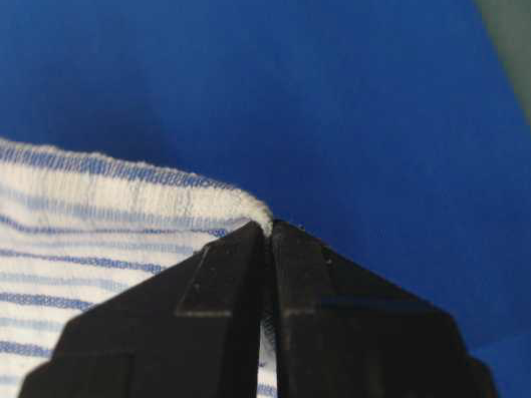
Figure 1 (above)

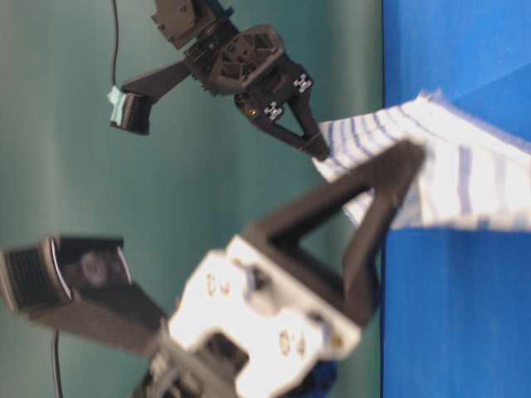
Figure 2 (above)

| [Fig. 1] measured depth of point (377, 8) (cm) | 35.0 |
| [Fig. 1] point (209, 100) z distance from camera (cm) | 32.1 |
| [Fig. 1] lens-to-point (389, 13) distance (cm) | 35.0 |
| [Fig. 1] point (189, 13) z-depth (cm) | 33.8 |
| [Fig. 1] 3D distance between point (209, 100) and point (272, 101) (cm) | 3.1 |
